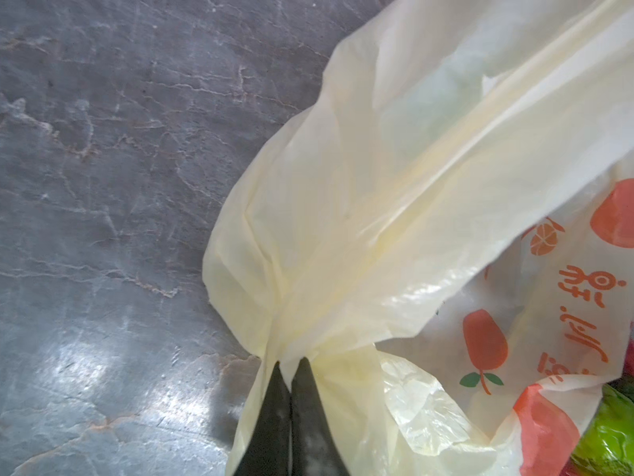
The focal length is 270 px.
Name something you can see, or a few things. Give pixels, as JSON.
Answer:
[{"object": "plastic bag", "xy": [406, 185]}]

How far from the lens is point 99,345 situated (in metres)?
0.127

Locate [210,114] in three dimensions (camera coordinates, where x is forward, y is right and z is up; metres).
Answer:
(0.151, -0.064, 0.069)

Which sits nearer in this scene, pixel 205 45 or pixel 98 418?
pixel 98 418

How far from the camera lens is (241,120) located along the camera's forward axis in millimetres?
159

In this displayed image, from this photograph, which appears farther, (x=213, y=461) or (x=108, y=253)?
(x=213, y=461)

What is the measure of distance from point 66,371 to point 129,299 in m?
0.040

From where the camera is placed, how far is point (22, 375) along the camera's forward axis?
113 millimetres

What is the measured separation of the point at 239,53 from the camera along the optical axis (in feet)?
0.522

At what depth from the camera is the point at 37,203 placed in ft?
0.378

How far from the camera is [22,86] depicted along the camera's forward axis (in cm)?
11.2

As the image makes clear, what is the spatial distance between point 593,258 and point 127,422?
0.303 meters

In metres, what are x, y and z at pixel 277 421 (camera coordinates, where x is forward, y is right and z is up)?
(0.069, -0.010, -0.043)

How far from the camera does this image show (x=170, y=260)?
141mm

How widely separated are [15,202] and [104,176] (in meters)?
0.038

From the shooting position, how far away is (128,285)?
0.132 m

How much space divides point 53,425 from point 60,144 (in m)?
0.127
